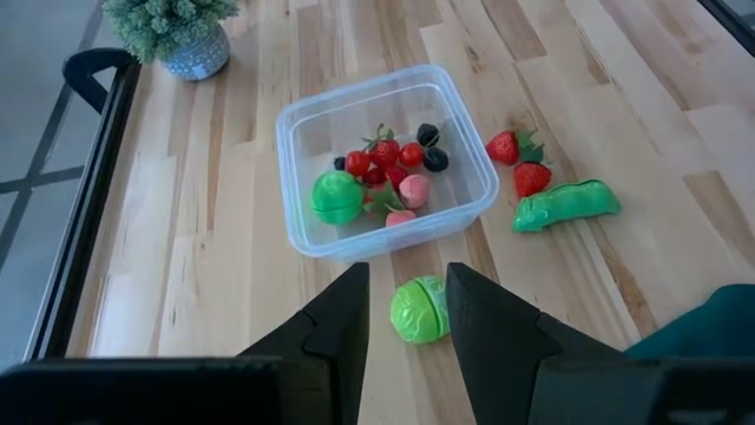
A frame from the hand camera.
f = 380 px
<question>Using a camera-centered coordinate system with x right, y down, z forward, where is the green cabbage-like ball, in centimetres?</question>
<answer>(2.7, 7.1, 29.0)</answer>
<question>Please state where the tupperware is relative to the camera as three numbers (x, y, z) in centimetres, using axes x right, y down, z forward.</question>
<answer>(0.3, -5.6, 37.7)</answer>
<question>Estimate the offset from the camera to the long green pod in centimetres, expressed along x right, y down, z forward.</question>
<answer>(15.8, -1.1, 32.4)</answer>
